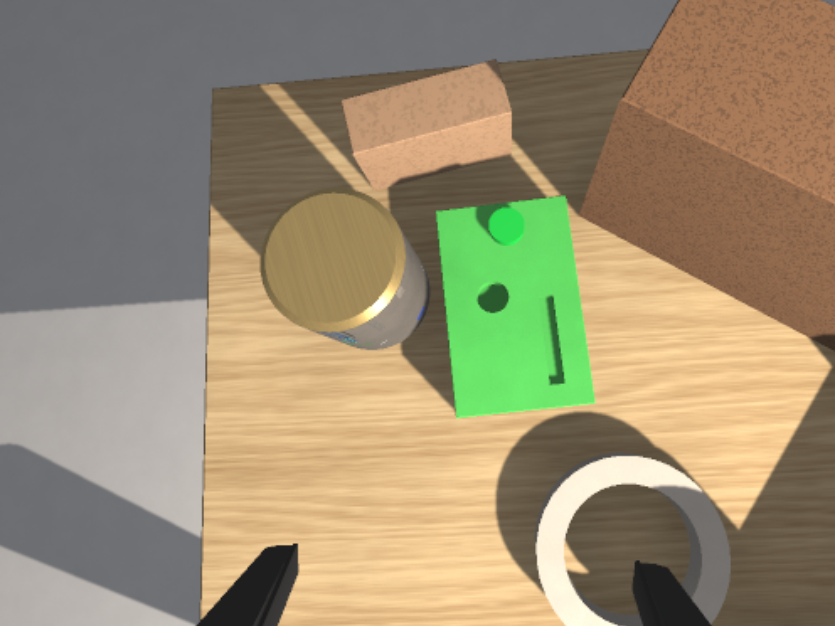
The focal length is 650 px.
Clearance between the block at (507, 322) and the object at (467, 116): 1.5 inches
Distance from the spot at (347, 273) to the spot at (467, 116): 4.9 inches
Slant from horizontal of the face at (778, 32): 0°
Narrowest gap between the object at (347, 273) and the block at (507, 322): 0.4 inches
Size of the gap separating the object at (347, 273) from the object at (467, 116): 1.4 inches
